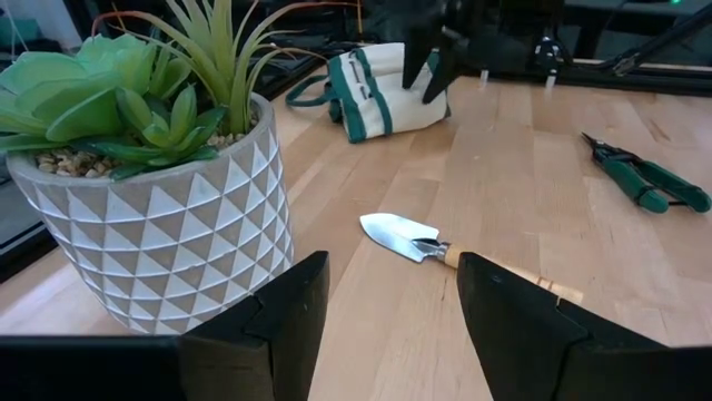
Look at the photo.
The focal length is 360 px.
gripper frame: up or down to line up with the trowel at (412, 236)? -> down
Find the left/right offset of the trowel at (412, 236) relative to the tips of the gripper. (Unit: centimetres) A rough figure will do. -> right by 3 centimetres
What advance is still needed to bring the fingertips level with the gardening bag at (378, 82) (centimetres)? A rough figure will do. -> about 36 centimetres
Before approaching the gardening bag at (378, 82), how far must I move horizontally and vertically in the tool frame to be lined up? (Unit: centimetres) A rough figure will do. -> right by 1 centimetre, up by 4 centimetres
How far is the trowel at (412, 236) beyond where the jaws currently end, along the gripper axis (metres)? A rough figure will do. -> about 0.18 metres
